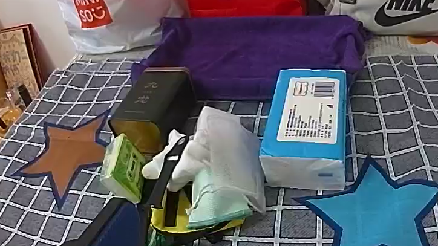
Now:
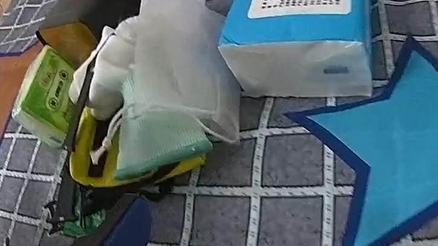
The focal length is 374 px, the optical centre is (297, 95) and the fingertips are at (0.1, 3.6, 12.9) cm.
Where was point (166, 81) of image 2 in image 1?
[226, 173]
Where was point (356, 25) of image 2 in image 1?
[340, 150]
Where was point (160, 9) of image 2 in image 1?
[218, 127]
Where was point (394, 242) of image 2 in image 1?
out of view
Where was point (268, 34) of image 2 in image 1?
[289, 151]
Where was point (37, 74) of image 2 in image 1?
[119, 153]
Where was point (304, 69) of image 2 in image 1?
[307, 173]
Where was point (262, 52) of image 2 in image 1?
[285, 162]
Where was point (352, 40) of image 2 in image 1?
[337, 159]
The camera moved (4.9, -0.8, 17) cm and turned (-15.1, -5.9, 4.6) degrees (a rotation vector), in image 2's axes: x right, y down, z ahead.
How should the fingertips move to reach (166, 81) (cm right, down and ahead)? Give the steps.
Same point in image 1: (226, 173)
Lens distortion: small
Without the rotation = (226, 173) rotated by (15.1, 5.9, -4.6) degrees = (269, 77)
Parallax in x = 269 − 166 = 103 px
Pixels from centre = 269 − 297 = -28 px
Depth = (focal length × move right − pixels from centre × move ahead) / parallax = (374 × 4.9 − (-28) × 17) / 103 = (1832.6 − (-476)) / 103 = 2308.6 / 103 = 22.4 cm
Right of the camera ≈ -8.2 cm
Down from the camera ≈ -0.9 cm
Offset = (right, down, depth) − fingertips = (-8.2, -0.9, 22.4) − (0.1, 3.6, 12.9) = (-8.3, -4.5, 9.5) cm
If I closed now, would that point be between the fingertips? no
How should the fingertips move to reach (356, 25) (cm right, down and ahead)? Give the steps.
Same point in image 1: (340, 150)
Lens distortion: too large to triangulate
Depth by eye ≈ 21.0 cm
Right of the camera = (x − centre x) × depth / focal length = (356 − 297) × 21.0 / 374 = 3.3 cm
Down from the camera = (y − centre y) × depth / focal length = (25 − 95) × 21.0 / 374 = -3.9 cm
Offset = (right, down, depth) − fingertips = (3.3, -3.9, 21.0) − (0.1, 3.6, 12.9) = (3.2, -7.5, 8.1) cm
If I closed now, would that point be between the fingertips? no
